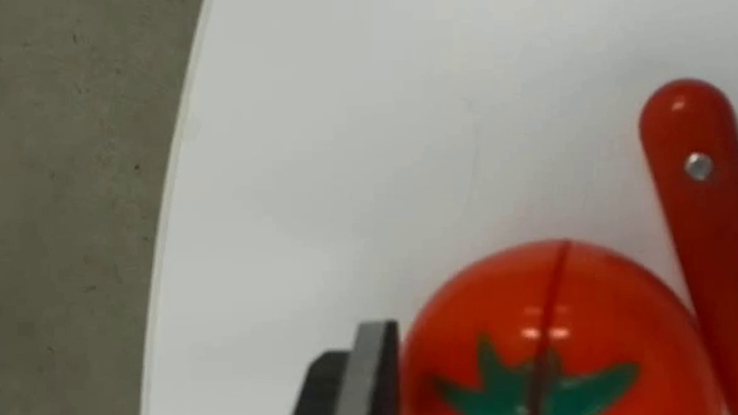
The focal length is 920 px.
Could you check if the spoon at (732,277) is closer to the camera than 9 centimetres?
nope
The surface at (69,291) closer than the tomato at (562,365)?
nope
How far does the surface at (206,59) lie from the point of view of this shot in centimeters?
It's 21.7 centimetres away.
Is it the case that the surface at (301,260) lies farther from the camera than the surface at (590,236)?
yep
In this picture, how far from the camera is the surface at (254,49) in centimeters?
About 21.6 centimetres.
distance the tomato at (562,365) and the surface at (330,270)
[centimeters]
About 7.3 centimetres, straight-line.
